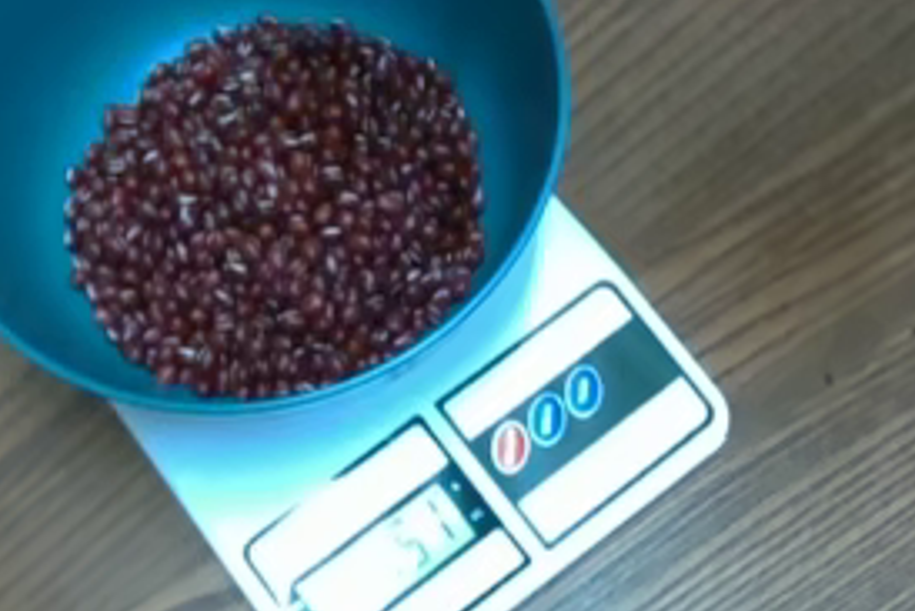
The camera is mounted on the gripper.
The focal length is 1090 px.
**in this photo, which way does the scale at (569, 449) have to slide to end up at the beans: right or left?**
left

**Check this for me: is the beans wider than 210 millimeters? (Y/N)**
N

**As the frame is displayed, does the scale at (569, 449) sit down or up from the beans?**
down

